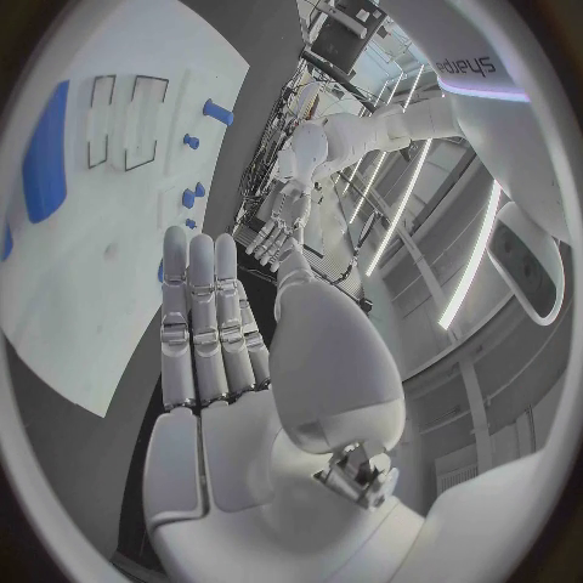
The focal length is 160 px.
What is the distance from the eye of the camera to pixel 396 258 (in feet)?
9.118

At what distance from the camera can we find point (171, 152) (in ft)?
0.484

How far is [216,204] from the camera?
43.9 cm

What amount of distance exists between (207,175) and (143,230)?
0.551 ft

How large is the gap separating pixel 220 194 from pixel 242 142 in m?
0.139

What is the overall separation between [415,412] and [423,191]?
123.50 inches

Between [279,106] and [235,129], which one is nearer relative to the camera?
[235,129]

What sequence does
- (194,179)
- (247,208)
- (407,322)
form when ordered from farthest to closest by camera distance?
(407,322), (247,208), (194,179)

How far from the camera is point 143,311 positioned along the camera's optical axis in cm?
23.1

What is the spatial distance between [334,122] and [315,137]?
98mm

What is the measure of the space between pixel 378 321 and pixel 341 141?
2363 mm

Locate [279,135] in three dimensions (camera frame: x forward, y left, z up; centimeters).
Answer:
(59.4, 2.8, 54.3)

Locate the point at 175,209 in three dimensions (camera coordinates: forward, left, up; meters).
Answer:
(0.219, 0.180, 0.106)

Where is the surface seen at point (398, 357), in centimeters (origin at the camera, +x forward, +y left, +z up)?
(200.5, -165.2, -78.7)

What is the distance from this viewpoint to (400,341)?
2194 millimetres

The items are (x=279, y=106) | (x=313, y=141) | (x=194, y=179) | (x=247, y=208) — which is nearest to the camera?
(x=194, y=179)

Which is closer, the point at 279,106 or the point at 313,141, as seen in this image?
the point at 313,141

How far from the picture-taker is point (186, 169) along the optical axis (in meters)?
0.197

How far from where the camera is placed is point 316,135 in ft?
0.900

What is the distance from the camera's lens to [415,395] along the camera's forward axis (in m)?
1.617

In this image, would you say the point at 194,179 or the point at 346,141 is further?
the point at 346,141

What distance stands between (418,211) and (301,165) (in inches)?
136.25

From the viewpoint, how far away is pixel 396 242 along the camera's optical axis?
2.750 metres
